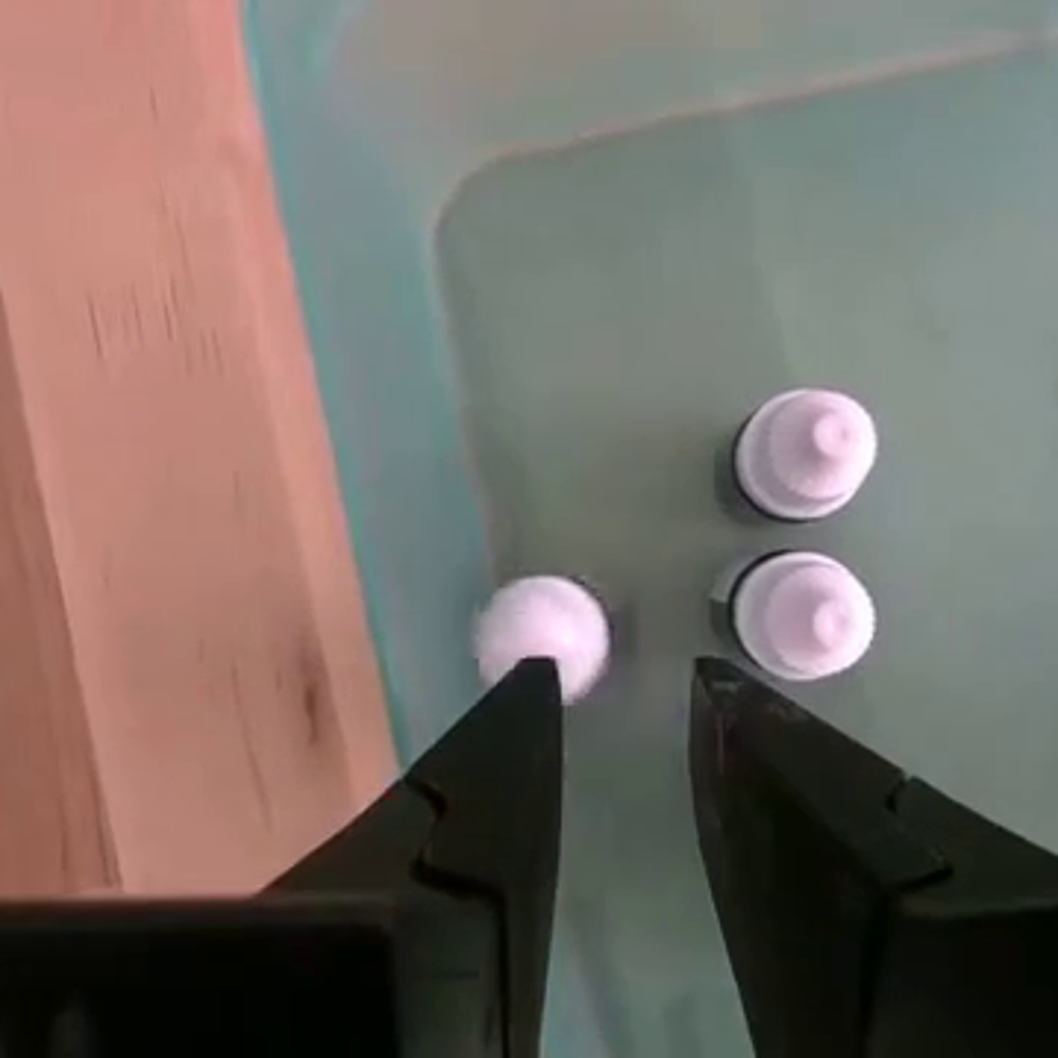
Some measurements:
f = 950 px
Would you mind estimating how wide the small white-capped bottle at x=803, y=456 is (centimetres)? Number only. 2.1
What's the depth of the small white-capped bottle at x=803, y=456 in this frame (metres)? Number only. 0.130
